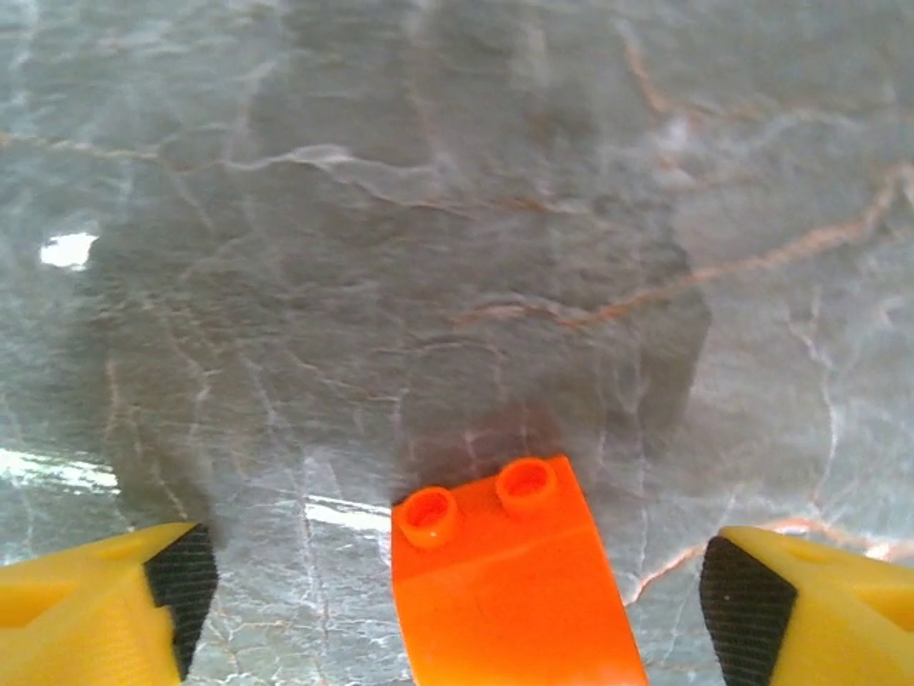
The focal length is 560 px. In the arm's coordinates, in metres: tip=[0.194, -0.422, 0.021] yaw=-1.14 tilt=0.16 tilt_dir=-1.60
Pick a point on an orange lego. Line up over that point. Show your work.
Orange lego: at (506, 593)
Going straight down, the gripper lands at: (457, 552)
Gap right in the image ≈ 0.005 m
Gap up in the image ≈ 0.006 m (as if seen from straight overhead; perspective puts the point's pixel below the landing spot)
Image right, in the arm's axes = (cos(yaw), sin(yaw)) = (cos(-1.14), sin(-1.14)) = (0.418, -0.909)
Image up, in the arm's axes = (-sin(yaw), cos(yaw)) = (0.909, 0.418)
Move = gap right * image right + gap up * image up = 0.005 * (0.418, -0.909) + 0.006 * (0.909, 0.418) = (0.008, -0.002) m
Goal = tip + move = (0.194, -0.422) + (0.008, -0.002) = (0.202, -0.424) m
Distance to move = sqrt(0.008^2 + (-0.002)^2) = 0.008 m
Lined up before the move (within 0.02 m)? 0.008 < 0.02, so yes
